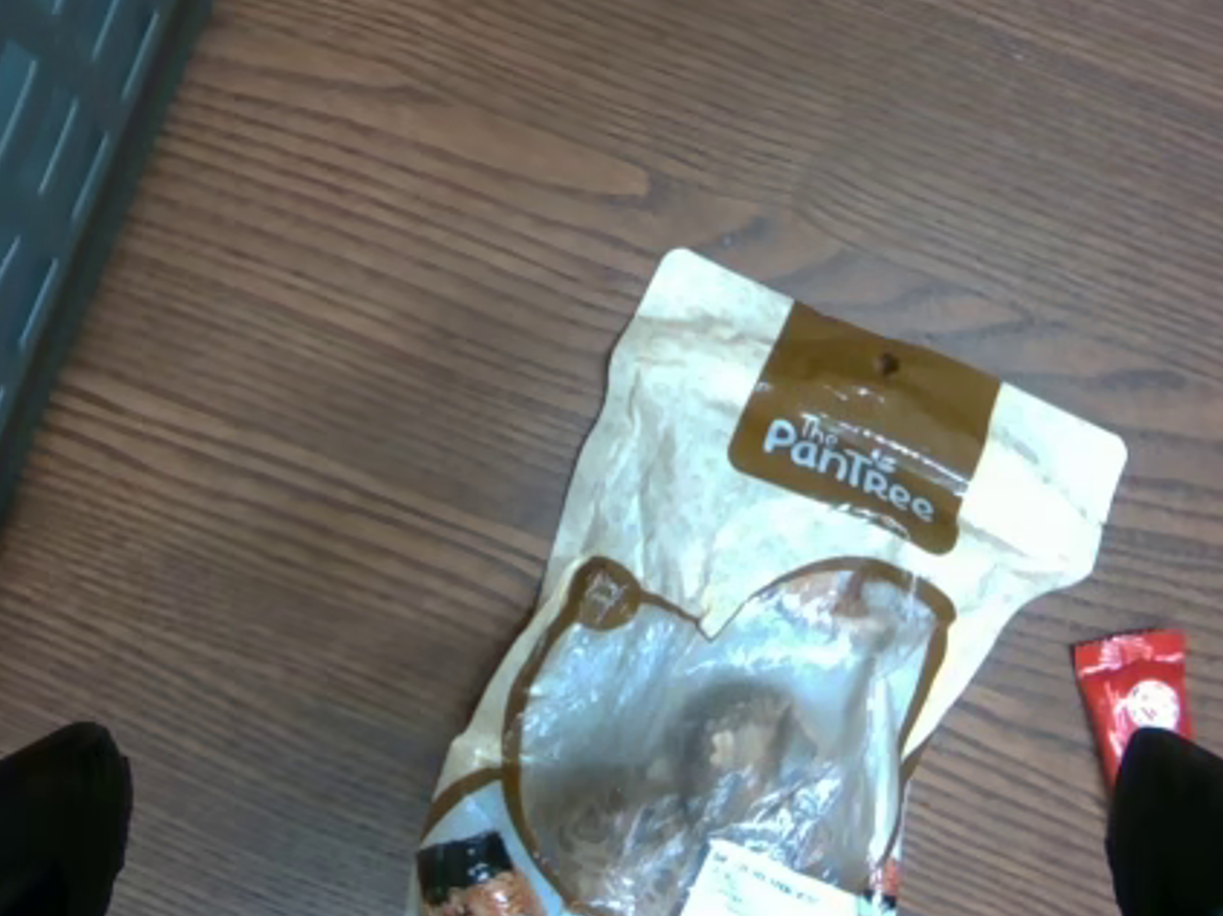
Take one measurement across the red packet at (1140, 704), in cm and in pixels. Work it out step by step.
Actual size ≈ 3.0 cm
Opposite edges: (1091, 716), (1184, 695)
Size in the image = √((1184 − 1091)² + (716 − 695)²) = 95 px
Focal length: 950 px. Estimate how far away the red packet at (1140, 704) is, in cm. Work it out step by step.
Distance = focal length × actual size ÷ size in the image = 950 × 3.0 ÷ 95 = 30.0 cm
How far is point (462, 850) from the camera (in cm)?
26.2
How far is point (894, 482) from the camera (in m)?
0.273
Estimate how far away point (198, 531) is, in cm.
28.9
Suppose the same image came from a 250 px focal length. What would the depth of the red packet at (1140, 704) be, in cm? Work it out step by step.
Distance = focal length × actual size ÷ size in the image = 250 × 3.0 ÷ 95 = 7.9 cm
